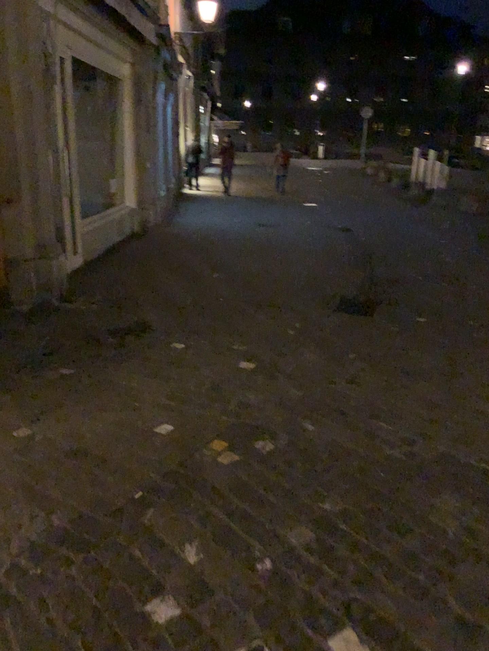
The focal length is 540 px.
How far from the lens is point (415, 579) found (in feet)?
5.69

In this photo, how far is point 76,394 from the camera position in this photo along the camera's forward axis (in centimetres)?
304

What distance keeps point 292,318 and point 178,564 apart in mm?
3211

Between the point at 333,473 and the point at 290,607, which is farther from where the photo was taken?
the point at 333,473

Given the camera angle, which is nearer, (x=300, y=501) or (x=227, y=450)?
(x=300, y=501)

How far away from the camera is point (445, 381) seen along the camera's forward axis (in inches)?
134

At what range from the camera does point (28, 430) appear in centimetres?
261

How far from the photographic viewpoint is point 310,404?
3039 mm

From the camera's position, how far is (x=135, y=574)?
5.60ft

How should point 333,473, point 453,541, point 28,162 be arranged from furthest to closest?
point 28,162 > point 333,473 > point 453,541

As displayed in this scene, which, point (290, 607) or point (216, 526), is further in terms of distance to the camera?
point (216, 526)

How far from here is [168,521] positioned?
1.98 metres

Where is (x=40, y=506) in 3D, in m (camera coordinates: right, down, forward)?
(-0.77, 0.71, 2.04)

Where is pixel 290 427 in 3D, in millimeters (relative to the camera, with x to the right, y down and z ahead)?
(239, 556, 2754)

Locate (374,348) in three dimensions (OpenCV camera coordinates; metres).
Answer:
(0.98, 0.22, 4.03)

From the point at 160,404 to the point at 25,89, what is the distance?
10.1 feet

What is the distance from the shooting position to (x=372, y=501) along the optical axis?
2.15m

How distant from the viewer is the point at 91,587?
5.41 feet

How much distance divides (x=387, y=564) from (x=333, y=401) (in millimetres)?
1324

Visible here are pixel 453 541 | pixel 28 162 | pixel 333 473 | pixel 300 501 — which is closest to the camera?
pixel 453 541

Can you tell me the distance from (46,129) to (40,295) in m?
1.48

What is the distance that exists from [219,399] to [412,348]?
1.73m

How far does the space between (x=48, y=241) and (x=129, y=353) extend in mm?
1783
